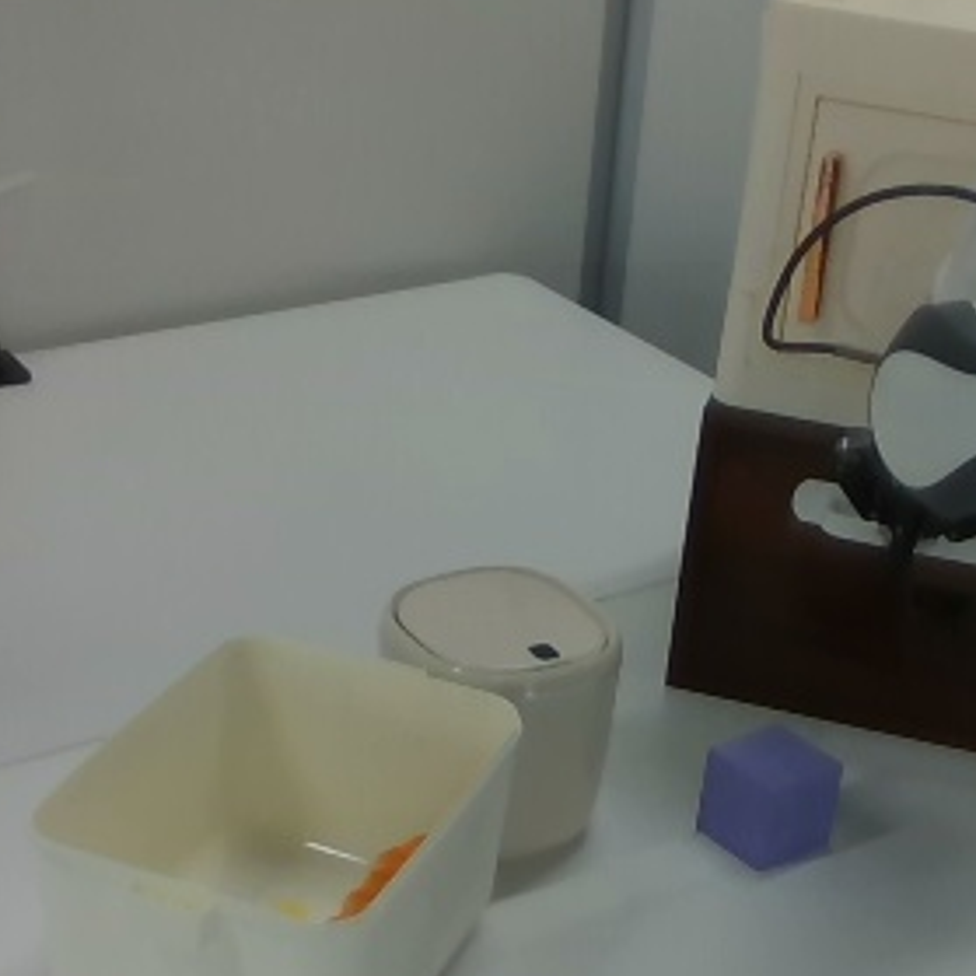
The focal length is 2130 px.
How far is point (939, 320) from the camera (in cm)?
99.2
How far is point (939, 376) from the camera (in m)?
0.978
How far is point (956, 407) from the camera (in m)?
0.972
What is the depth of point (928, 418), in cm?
98.6
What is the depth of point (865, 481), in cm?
126.0
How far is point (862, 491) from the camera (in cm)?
126.3
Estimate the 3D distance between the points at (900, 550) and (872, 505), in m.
0.059
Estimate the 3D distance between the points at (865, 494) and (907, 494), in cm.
2.7
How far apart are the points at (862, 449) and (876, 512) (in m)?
0.049
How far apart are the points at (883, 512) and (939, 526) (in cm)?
3.5
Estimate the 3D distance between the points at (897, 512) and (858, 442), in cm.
5.5
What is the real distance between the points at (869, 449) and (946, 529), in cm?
8.0
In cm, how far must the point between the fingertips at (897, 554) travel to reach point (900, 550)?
0.7
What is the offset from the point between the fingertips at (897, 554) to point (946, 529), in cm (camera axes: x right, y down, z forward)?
2.3, -1.0, -4.3
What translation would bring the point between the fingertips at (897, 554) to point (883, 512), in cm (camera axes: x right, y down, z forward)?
-1.5, -2.0, -4.5
